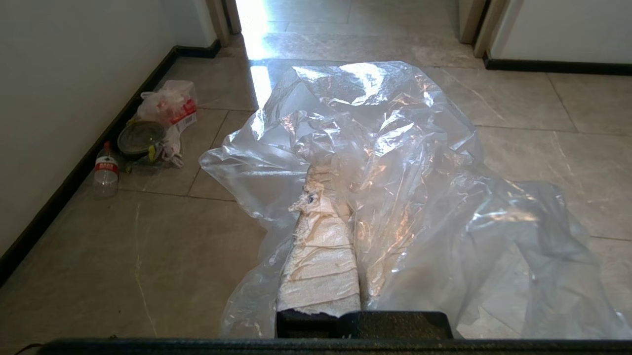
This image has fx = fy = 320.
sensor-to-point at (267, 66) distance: 1.41m
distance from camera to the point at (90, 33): 1.01m
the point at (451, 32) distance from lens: 1.55m
